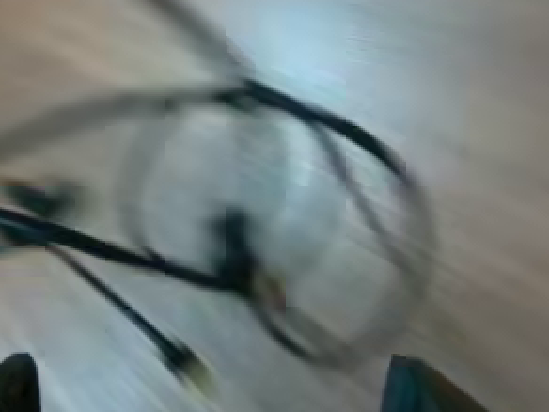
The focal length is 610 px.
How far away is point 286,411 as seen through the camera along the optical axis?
35.5 cm

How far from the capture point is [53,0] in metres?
0.551

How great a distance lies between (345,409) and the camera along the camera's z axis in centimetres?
33.9

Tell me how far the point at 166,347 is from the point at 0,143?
0.912 ft

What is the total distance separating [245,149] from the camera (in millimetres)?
403

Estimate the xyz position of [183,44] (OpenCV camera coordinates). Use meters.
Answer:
(-0.070, -0.122, 0.450)

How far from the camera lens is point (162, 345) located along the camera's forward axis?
40.9 cm

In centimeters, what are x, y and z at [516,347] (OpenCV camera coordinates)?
(11.2, 6.6, 30.2)

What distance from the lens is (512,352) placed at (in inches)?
11.91

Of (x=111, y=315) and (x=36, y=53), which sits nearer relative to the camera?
(x=111, y=315)

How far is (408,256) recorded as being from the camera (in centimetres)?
33.6

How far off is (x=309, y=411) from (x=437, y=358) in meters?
0.078

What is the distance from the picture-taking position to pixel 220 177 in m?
0.409

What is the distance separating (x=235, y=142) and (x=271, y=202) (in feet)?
0.172

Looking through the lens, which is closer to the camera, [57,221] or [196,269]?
[196,269]

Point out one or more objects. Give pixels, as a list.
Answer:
- cables [245, 202]

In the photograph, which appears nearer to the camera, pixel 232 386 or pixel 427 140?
pixel 427 140
